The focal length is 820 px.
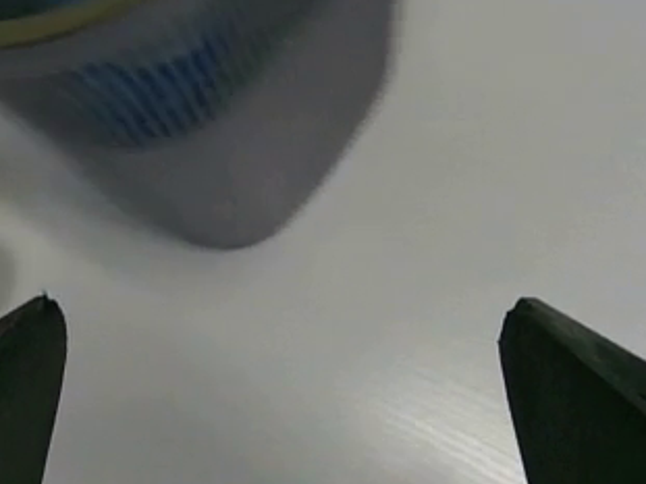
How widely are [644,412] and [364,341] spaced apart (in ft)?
1.275

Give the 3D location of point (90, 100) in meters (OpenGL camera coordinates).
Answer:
(-0.075, 0.046, -0.260)

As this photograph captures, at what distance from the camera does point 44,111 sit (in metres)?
0.275

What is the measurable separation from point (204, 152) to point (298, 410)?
0.197m

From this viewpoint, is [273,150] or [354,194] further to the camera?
[354,194]

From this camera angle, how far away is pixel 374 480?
1.504 ft

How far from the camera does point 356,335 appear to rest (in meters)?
0.481

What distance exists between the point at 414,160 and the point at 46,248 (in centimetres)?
23.9

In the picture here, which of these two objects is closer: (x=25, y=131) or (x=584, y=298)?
(x=584, y=298)

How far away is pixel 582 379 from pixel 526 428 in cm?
3.0

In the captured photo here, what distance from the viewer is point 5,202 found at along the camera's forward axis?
528mm

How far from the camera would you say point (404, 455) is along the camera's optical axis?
460mm

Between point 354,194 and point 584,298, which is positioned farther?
point 354,194

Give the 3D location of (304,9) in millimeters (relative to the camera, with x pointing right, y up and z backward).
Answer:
(-7, 89, -310)

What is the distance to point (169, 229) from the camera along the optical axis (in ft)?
1.617

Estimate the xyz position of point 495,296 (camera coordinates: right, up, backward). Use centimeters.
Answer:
(9.9, -3.1, -47.9)

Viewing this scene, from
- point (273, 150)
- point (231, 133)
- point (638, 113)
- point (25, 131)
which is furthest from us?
point (25, 131)

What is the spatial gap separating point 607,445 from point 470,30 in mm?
458

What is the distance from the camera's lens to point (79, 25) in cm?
20.8

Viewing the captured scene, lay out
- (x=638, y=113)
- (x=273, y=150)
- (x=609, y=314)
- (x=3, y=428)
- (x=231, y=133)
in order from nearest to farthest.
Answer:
(x=3, y=428), (x=231, y=133), (x=273, y=150), (x=609, y=314), (x=638, y=113)

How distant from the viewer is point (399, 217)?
498mm

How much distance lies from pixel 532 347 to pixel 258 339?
36.2 cm

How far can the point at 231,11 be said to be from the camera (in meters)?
0.265
